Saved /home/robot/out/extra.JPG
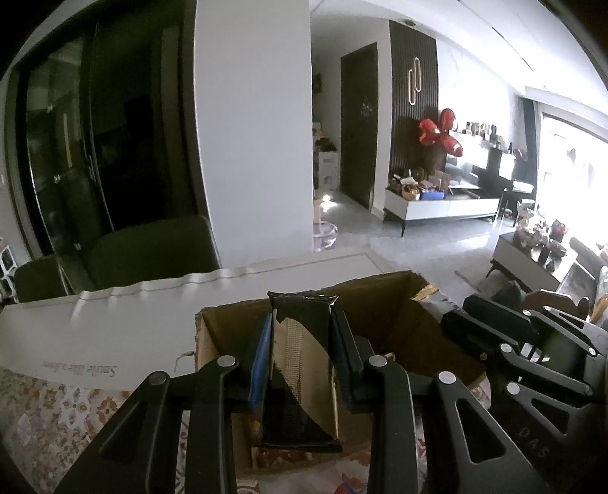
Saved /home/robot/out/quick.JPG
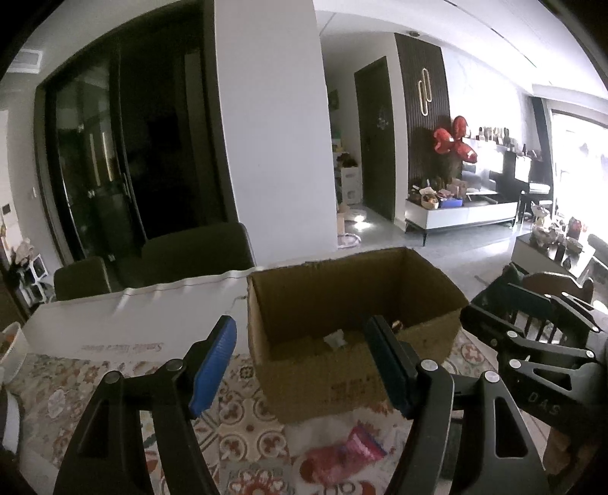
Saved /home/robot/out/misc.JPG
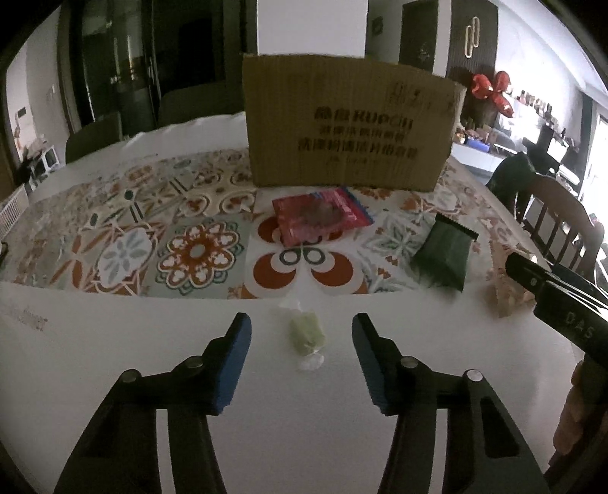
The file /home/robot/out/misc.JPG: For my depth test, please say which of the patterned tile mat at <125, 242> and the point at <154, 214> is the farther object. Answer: the point at <154, 214>
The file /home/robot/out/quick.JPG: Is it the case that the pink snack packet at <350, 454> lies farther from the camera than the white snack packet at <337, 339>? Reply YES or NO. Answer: NO
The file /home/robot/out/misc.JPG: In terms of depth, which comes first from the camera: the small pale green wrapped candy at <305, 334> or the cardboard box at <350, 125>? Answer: the small pale green wrapped candy
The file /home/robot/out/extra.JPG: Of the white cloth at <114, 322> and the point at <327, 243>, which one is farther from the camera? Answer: the point at <327, 243>
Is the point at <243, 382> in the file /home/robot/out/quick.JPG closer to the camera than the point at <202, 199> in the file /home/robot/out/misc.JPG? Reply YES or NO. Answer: NO
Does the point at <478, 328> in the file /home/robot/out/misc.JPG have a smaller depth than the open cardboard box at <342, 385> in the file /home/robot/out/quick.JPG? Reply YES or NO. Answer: YES
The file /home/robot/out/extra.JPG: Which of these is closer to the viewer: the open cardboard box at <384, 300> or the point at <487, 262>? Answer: the open cardboard box at <384, 300>
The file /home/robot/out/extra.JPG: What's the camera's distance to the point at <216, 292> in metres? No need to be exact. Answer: 0.4 m
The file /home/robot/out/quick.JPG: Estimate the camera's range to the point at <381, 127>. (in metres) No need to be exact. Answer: 2.5 m
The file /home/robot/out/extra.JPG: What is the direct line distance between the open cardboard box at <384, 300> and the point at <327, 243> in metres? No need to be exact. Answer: 1.5 m
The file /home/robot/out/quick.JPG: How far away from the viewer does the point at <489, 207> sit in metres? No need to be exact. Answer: 2.1 m
